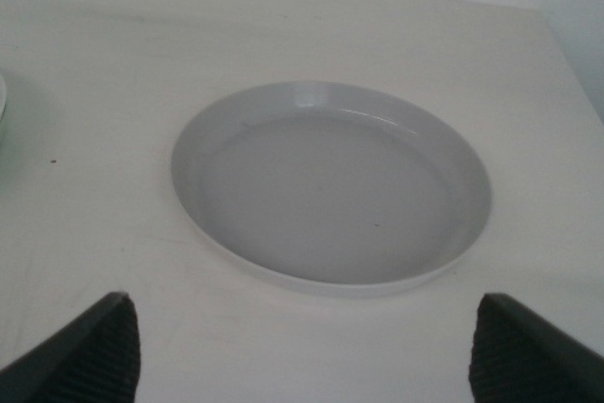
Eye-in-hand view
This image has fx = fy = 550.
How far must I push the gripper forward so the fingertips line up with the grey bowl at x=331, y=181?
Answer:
21.2 cm more.
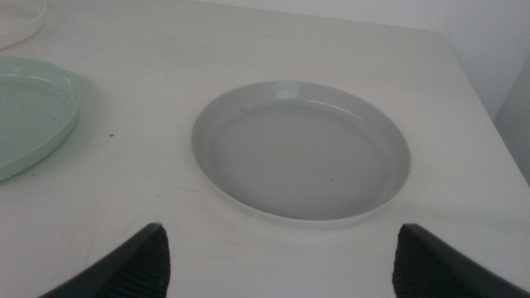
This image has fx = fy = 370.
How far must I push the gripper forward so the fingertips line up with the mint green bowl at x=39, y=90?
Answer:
26.4 cm more.
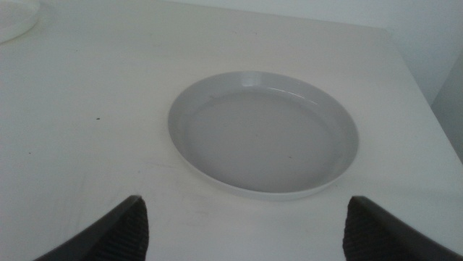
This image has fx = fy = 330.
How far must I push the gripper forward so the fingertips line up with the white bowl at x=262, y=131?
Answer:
21.0 cm more.
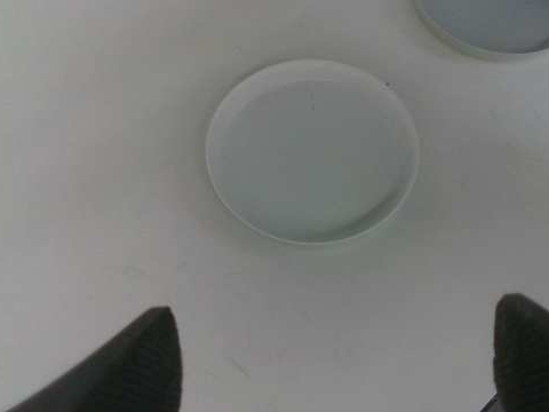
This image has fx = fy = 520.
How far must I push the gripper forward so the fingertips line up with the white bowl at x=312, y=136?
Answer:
37.5 cm more.
